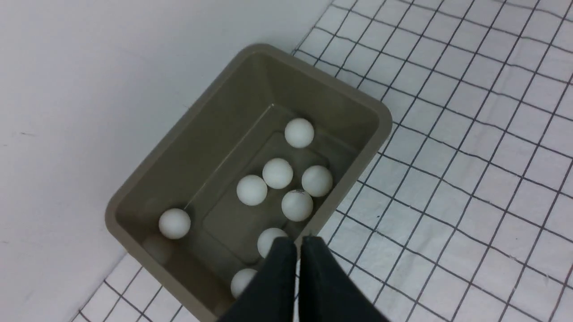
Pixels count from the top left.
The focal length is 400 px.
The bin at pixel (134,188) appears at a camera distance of 19 inches.
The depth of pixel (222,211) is 21 inches.
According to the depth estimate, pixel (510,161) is 19 inches from the camera.
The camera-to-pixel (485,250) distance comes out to 18 inches.
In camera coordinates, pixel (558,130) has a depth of 19 inches.
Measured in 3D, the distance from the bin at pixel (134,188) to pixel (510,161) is 17 inches.
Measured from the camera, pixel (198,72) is 19 inches away.
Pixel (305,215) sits 19 inches from the camera.
